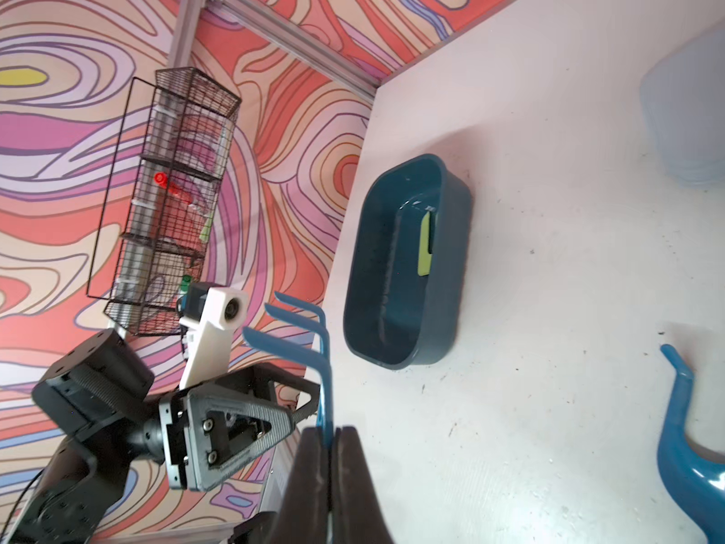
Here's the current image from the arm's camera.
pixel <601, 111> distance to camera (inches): 11.8
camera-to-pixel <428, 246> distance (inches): 17.3
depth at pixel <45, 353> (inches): 18.3
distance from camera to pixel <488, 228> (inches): 14.6
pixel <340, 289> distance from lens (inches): 24.4
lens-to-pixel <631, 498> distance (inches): 8.9
